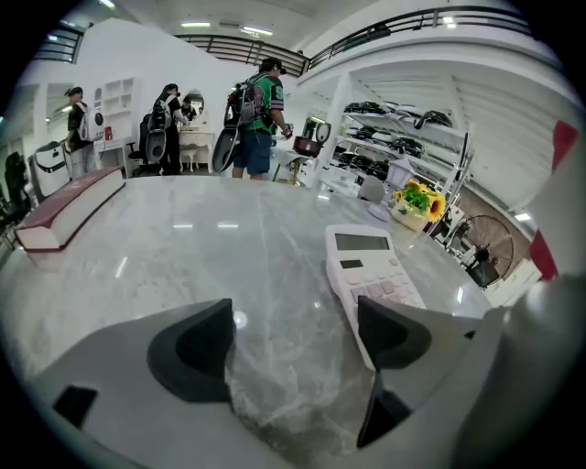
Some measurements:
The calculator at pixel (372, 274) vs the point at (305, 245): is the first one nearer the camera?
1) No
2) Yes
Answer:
2
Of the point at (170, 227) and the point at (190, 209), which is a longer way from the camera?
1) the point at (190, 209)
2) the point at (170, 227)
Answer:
1
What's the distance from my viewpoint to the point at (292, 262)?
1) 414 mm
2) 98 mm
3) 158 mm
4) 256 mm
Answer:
3
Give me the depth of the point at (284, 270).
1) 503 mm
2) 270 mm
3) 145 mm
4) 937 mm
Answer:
3
